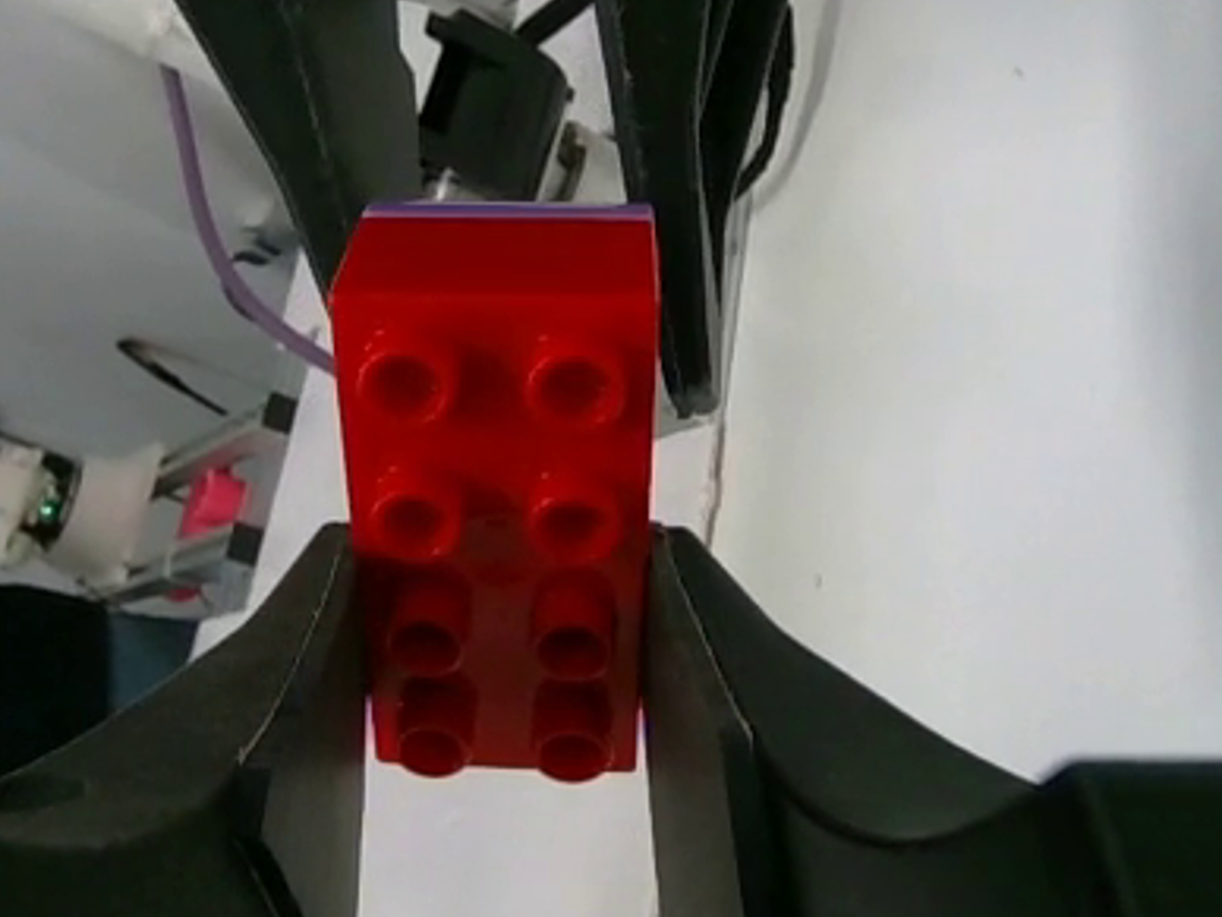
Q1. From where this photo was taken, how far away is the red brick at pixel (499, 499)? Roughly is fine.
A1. 5 inches

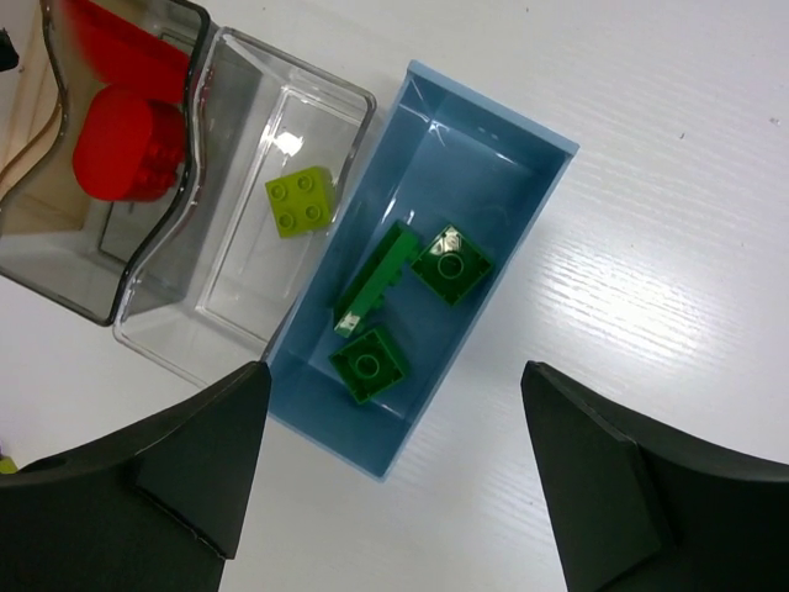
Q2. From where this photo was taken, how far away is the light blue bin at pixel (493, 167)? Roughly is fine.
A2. 10 inches

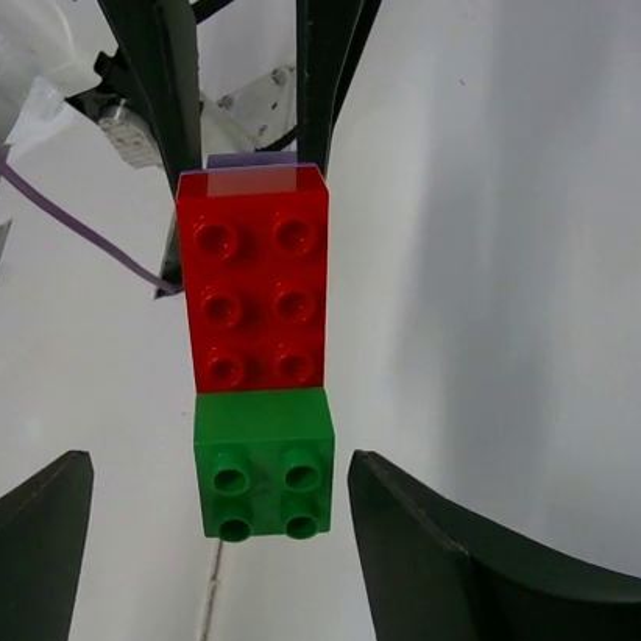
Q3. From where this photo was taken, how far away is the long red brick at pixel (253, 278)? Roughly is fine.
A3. 5 inches

